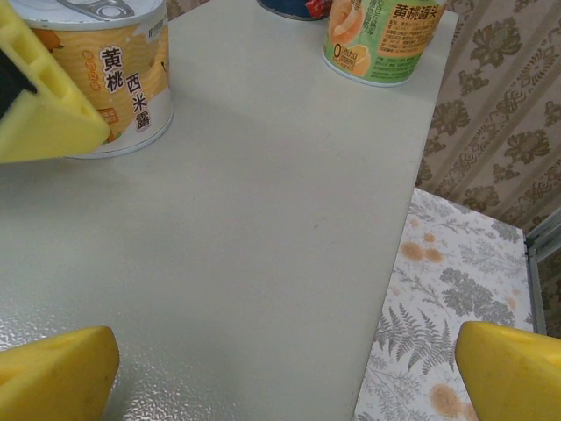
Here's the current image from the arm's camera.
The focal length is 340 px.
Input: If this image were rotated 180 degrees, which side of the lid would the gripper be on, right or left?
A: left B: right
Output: A
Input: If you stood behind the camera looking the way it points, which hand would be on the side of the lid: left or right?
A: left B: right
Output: A
